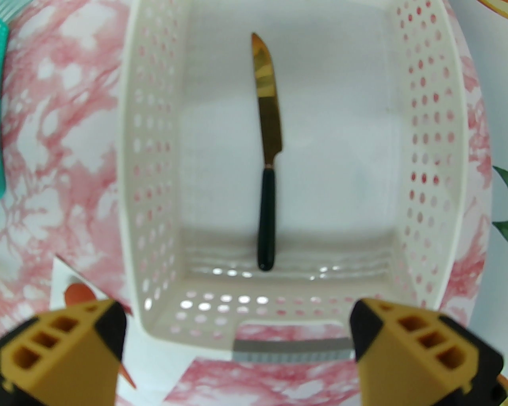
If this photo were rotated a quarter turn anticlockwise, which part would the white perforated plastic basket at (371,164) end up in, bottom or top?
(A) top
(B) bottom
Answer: A
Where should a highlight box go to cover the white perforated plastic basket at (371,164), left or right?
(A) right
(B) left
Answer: A
